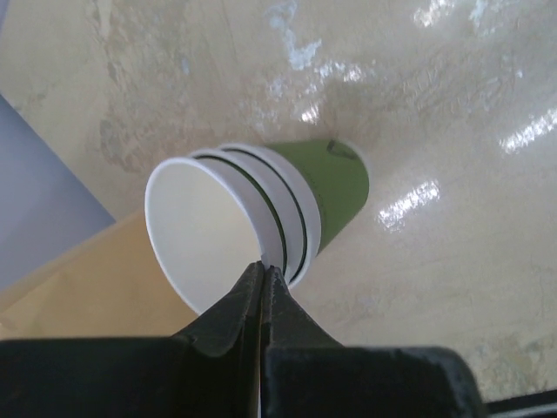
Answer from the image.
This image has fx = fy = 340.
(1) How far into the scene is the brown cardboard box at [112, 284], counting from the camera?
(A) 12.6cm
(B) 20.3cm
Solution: B
